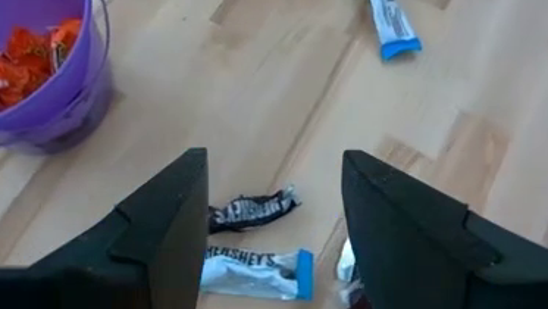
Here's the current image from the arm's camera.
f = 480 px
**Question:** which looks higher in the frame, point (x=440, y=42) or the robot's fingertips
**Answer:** point (x=440, y=42)

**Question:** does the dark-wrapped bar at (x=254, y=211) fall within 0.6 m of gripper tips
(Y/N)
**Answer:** Y

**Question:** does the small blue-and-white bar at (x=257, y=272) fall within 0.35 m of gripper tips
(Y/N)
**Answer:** Y

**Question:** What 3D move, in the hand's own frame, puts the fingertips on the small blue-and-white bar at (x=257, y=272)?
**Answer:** 0.006 m to the right, 0.169 m down, 0.159 m forward

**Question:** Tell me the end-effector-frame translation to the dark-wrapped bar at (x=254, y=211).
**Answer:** 0.004 m to the right, 0.143 m down, 0.192 m forward

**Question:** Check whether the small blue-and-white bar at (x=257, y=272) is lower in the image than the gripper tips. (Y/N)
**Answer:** Y

